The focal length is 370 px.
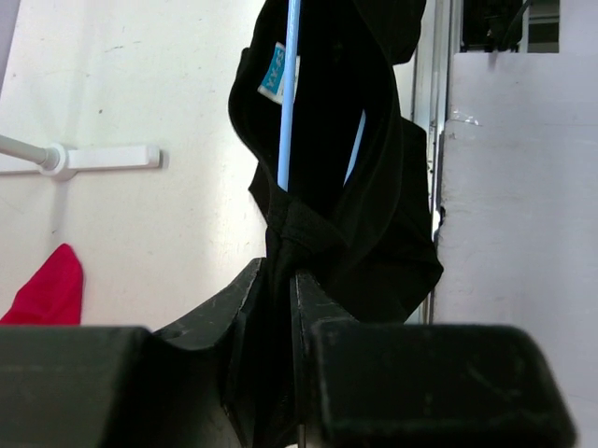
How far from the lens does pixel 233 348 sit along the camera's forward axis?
7.7cm

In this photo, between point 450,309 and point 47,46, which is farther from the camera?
point 47,46

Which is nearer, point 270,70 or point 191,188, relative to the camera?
point 270,70

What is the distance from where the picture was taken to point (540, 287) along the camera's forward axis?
415mm

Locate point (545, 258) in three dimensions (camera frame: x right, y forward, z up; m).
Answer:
(0.292, 0.418, -0.035)

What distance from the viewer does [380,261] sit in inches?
17.30

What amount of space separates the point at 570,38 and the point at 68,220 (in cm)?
74.1

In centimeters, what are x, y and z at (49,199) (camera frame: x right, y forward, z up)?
(-39.1, 58.7, 4.5)

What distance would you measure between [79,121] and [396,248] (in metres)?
0.536

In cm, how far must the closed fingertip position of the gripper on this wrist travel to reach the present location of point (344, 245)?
2.8

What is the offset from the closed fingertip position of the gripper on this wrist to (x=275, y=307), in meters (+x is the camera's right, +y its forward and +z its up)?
(-0.001, -0.020, -0.011)

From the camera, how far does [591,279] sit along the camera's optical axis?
40.6 cm

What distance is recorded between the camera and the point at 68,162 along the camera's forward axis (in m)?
0.561

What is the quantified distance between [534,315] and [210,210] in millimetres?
425

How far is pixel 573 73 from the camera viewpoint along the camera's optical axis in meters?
0.440

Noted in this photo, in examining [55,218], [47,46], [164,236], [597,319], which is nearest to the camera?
[597,319]

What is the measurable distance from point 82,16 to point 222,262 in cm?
50.3

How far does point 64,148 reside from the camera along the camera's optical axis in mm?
561

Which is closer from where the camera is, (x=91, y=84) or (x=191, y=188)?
(x=191, y=188)

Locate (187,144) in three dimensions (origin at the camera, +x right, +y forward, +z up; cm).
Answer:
(-15.6, 54.5, 12.4)

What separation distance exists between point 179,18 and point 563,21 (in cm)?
53.7

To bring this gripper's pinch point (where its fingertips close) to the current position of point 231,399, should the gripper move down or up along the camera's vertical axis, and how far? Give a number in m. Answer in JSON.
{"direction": "down", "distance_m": 0.018}

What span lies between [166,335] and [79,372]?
0.043m

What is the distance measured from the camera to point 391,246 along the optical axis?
439 mm

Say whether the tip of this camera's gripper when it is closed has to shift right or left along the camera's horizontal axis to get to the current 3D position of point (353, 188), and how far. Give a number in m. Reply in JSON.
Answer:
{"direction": "right", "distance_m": 0.035}

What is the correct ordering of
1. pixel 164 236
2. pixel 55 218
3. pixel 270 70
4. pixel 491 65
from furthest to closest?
pixel 55 218, pixel 164 236, pixel 491 65, pixel 270 70

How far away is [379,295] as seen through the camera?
0.416 meters
